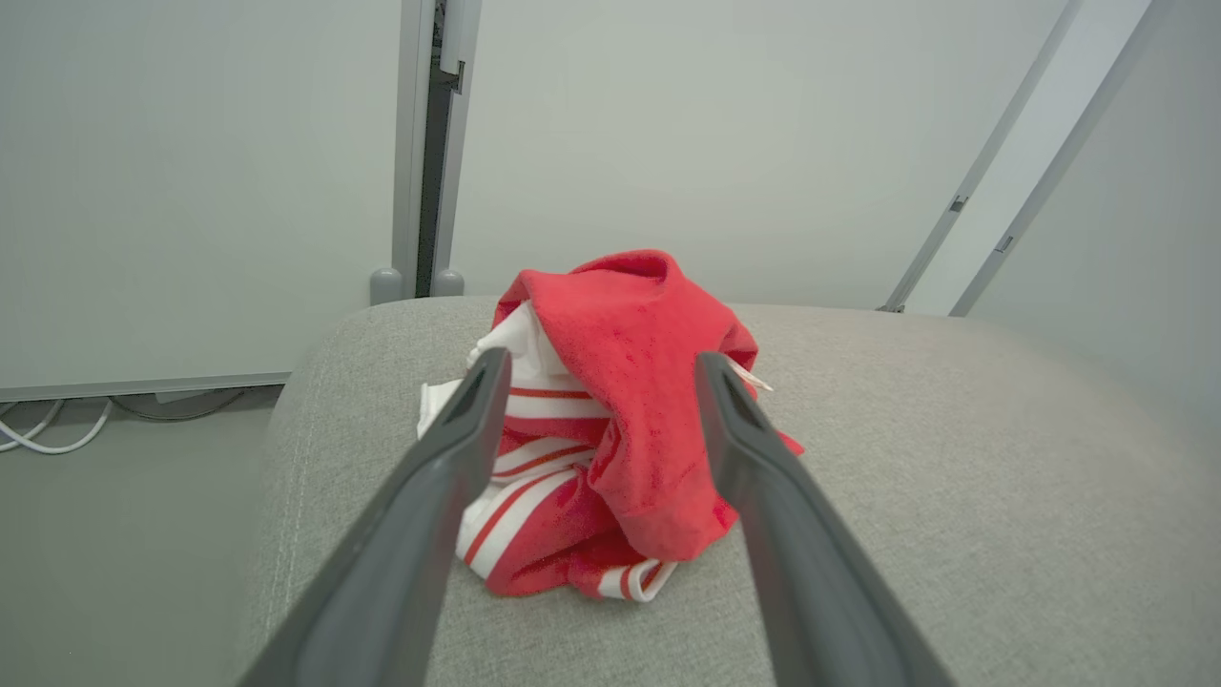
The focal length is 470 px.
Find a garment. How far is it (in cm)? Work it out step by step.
Pixel: (553, 542)
Endpoints: (599, 596), (618, 254)
Apparent size = sqrt((618 - 599)^2 + (596 - 254)^2) = 343 px
Real size ≈ 13.2 cm
Distance from the camera = focal length * real size / apparent size = 470 * 13.2 / 343 = 18.1 cm
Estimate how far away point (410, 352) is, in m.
0.303
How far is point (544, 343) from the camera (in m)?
0.180
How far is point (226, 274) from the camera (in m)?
0.528
